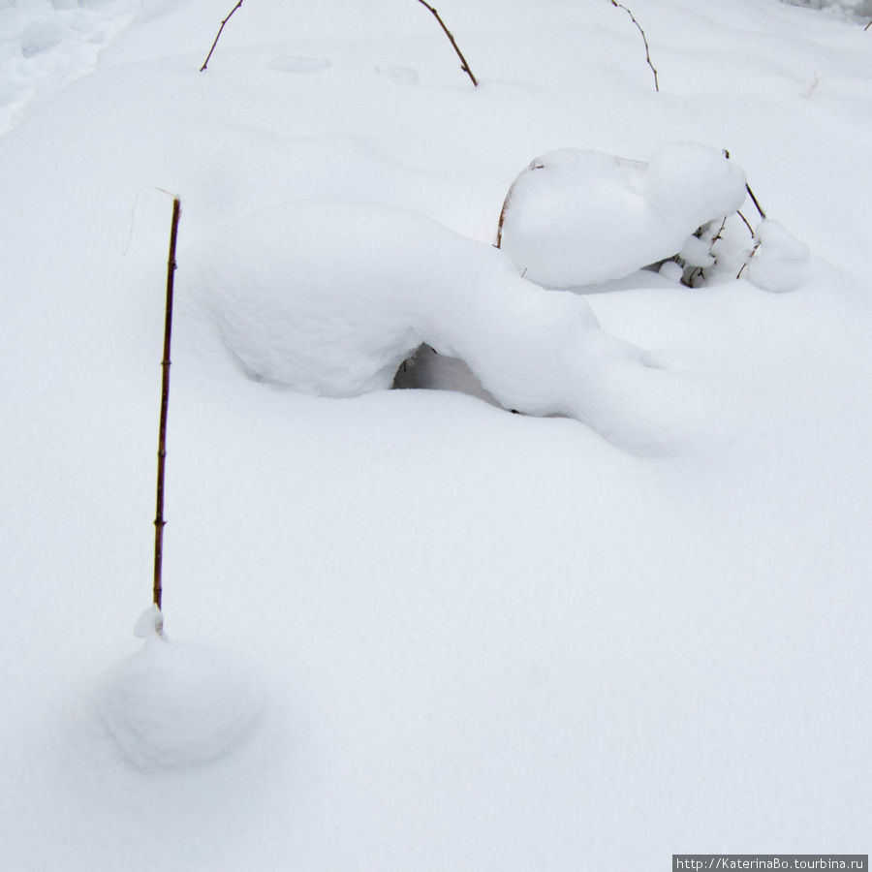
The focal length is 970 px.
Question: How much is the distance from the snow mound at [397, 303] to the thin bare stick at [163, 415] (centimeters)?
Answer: 42.9 cm

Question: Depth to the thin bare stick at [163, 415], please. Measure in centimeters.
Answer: Somewhere near 80.6 cm.

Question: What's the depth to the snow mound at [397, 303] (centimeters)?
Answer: 116.7 cm.

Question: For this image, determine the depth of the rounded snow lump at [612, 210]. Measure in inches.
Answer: Depth: 54.2 in.

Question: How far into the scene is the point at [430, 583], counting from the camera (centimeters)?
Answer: 104.2 cm or so.

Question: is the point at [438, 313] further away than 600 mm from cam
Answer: Yes.

